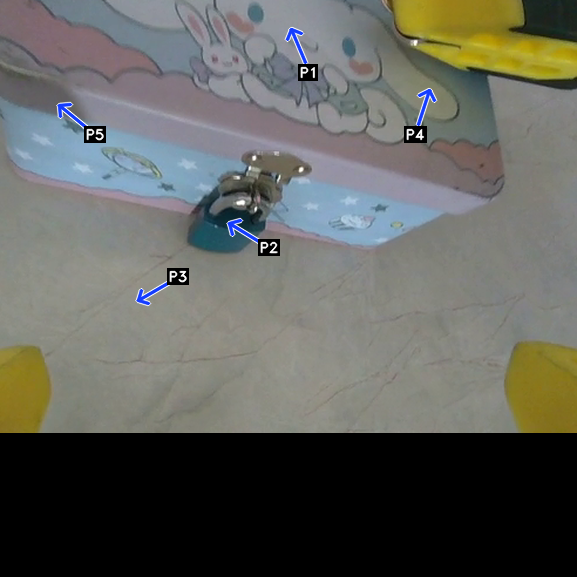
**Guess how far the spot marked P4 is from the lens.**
0.168 m

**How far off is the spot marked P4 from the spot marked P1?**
0.057 m

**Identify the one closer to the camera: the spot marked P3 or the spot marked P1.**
the spot marked P1

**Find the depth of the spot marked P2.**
0.169 m

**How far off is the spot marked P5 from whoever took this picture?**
0.117 m

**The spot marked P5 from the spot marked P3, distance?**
0.083 m

